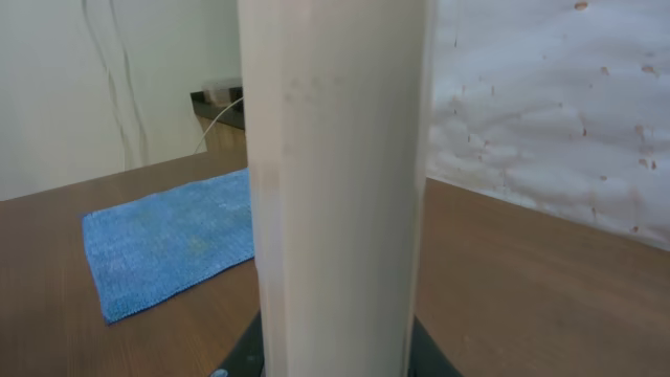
How far would I have to move to get from the point at column 659, row 190 to the point at column 165, row 356 in a straight line? (in meters) -> 0.507 m
the depth at the point at column 103, row 16? (in meters) -> 1.231 m
Report the depth value at the point at column 533, row 355. (in meters) -> 0.260 m
How far is the point at column 516, row 58 from me, looking through this camera? (in meters) -> 0.434 m
Which one is farther, camera-wise: the point at column 659, row 190 or the point at column 165, row 356? -> the point at column 659, row 190
Compute the norm of the vector from the point at column 516, row 58 to the point at column 533, row 355. (in meters) -> 0.352 m
What distance is the point at column 617, row 172 from the camera at? (in meters) -> 0.382 m
what is distance of the point at column 495, row 303 to the camera
(in meters) -> 0.312 m
